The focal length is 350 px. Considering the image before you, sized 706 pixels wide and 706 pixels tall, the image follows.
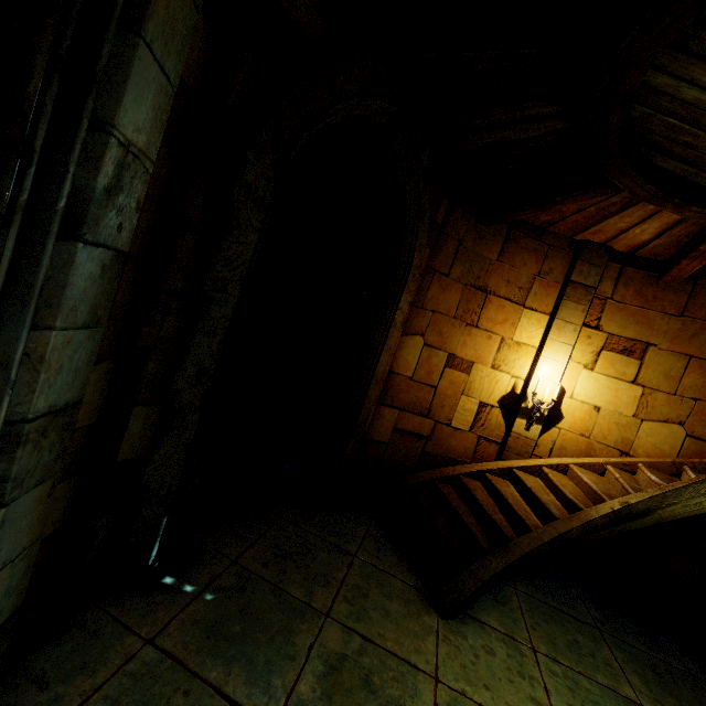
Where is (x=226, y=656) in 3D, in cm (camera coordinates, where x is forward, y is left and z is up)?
(279, 100, -240)

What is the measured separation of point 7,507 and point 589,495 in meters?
6.07

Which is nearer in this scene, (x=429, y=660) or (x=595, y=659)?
(x=429, y=660)

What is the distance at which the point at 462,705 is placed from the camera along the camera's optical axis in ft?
10.1

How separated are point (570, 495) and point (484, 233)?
4.41 m

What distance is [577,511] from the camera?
15.0ft

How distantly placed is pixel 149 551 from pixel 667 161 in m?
6.30

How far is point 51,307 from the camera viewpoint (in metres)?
1.33

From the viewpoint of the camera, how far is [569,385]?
652 cm

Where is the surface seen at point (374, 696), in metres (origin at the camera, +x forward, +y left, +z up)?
(2.88, -0.18, -2.81)

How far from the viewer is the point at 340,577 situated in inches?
162

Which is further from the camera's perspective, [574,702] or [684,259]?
[684,259]

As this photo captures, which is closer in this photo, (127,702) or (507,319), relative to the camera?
(127,702)

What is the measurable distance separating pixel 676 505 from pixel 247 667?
456 centimetres

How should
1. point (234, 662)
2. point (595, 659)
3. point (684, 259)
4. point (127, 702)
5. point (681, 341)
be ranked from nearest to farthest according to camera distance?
point (127, 702) < point (234, 662) < point (595, 659) < point (684, 259) < point (681, 341)

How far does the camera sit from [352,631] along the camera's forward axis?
11.3ft

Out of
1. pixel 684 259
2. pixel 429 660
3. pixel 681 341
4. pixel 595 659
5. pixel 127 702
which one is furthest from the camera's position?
pixel 681 341

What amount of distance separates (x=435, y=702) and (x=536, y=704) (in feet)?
3.73

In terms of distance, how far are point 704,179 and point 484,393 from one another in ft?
13.6

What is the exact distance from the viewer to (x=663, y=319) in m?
6.11

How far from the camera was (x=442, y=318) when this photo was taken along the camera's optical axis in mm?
6355

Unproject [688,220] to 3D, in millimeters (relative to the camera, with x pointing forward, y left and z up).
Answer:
(4812, -4579, 1812)

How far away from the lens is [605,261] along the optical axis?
630 centimetres
